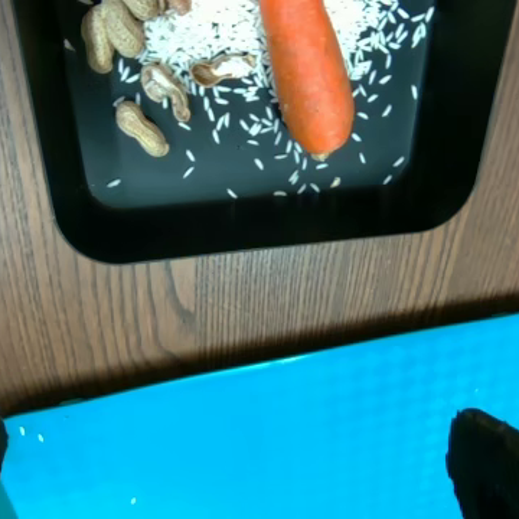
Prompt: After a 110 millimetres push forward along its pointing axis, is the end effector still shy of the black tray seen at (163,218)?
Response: yes

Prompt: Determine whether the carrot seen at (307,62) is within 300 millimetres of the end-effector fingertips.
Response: yes

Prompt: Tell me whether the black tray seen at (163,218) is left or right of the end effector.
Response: left

